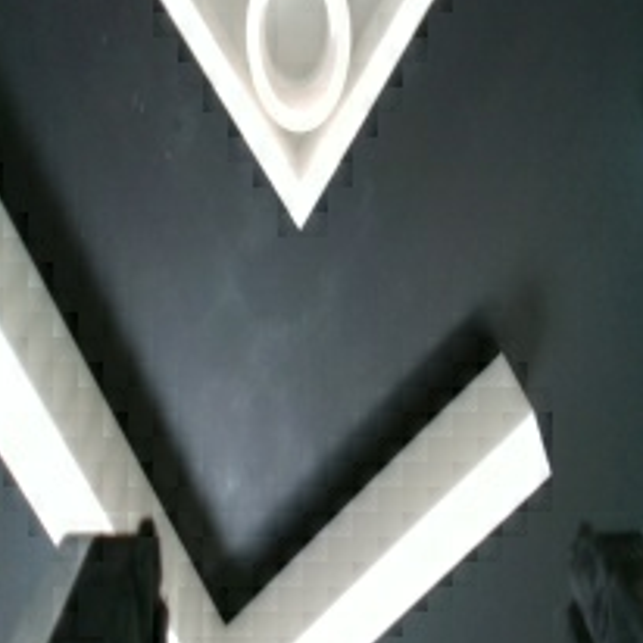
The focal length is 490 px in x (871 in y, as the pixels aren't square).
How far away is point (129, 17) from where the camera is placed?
0.568ft

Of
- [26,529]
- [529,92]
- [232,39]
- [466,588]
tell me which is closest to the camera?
[232,39]

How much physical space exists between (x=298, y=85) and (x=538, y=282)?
11.6cm

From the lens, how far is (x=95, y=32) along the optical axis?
0.569 feet

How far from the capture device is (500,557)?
0.244 meters

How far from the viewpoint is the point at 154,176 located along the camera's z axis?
186 mm

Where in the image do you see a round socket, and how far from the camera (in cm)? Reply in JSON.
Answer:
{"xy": [291, 32], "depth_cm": 17.6}

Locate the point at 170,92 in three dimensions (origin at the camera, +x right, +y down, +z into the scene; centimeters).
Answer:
(-5.5, -4.7, 18.0)

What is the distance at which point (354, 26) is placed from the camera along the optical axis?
6.88 inches

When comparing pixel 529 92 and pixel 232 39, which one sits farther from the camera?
pixel 529 92

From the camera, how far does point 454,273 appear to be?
8.12 inches

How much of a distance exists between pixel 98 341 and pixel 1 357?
35 mm

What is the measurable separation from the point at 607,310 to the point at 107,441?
215 mm

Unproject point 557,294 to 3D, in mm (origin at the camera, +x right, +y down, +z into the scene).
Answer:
(103, -7, 214)

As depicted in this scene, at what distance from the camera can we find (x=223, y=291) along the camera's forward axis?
19.9 cm

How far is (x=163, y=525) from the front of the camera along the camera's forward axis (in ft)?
0.707

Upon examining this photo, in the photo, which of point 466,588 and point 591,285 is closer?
point 591,285

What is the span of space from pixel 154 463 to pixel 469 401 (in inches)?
5.34
